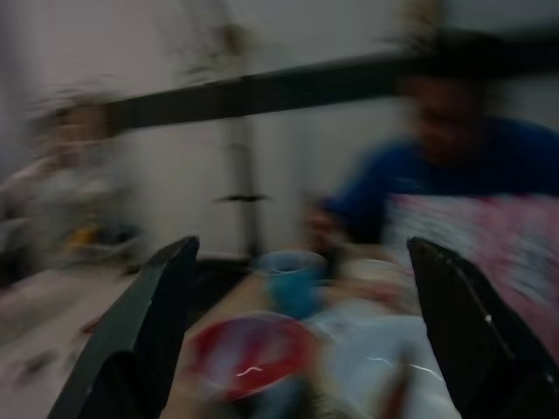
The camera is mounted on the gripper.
What's the straight distance from pixel column 240, row 331 over to pixel column 443, row 352?
1. 0.609 m
2. 1.642 m
3. 0.371 m
4. 1.000 m
3. 0.371 m
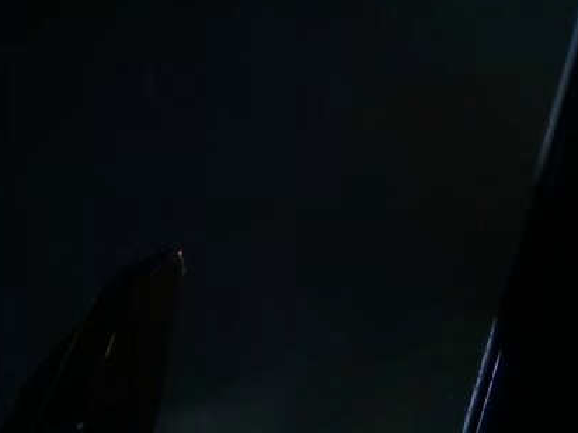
What's the straight distance from pixel column 463, row 185 over to pixel column 166, row 335?
1. 0.066 m
2. 0.032 m
1. 0.066 m
